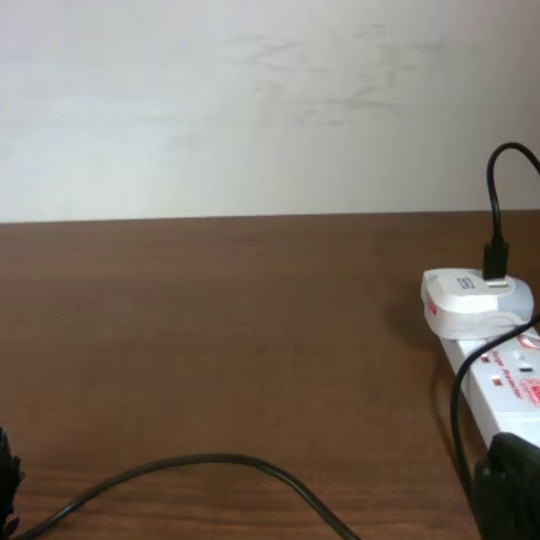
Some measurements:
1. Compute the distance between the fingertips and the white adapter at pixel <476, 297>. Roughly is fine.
about 294 millimeters
